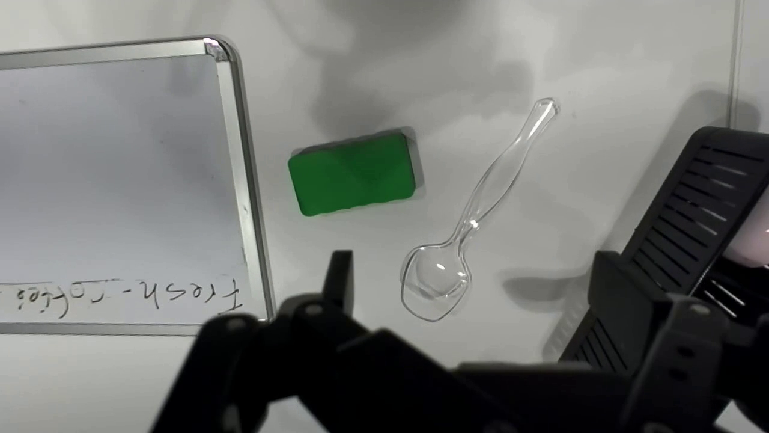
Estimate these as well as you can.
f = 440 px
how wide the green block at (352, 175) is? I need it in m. 0.059
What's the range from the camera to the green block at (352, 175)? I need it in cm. 37.7
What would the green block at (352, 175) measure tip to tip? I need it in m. 0.113
